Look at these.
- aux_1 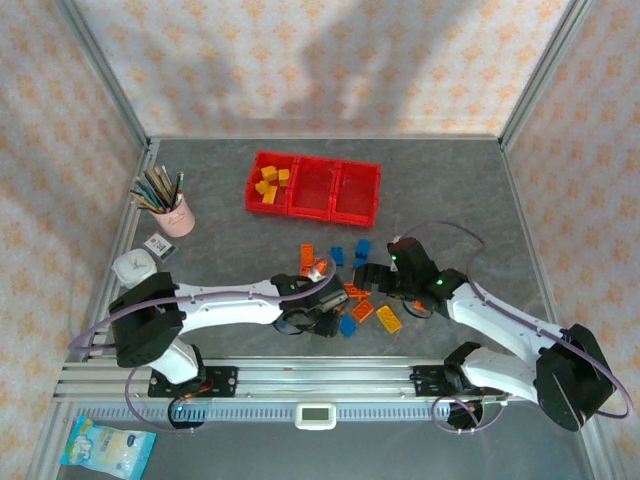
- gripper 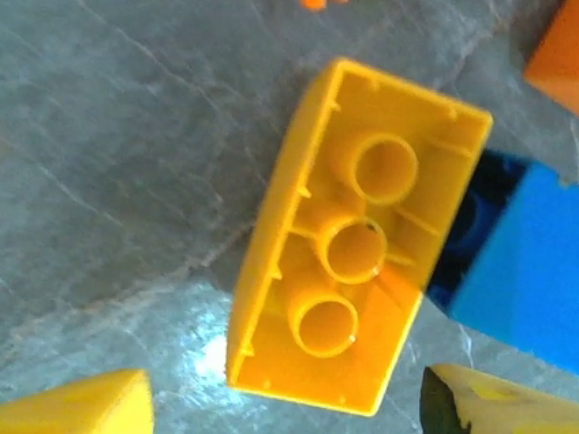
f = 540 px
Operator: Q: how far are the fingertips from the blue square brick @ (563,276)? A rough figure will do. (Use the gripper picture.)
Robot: The gap is 6 cm.
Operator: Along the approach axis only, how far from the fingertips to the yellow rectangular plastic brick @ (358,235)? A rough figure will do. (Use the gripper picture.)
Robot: About 2 cm.
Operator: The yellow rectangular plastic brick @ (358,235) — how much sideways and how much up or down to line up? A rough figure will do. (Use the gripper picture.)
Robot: 1 cm to the right and 2 cm up, roughly.
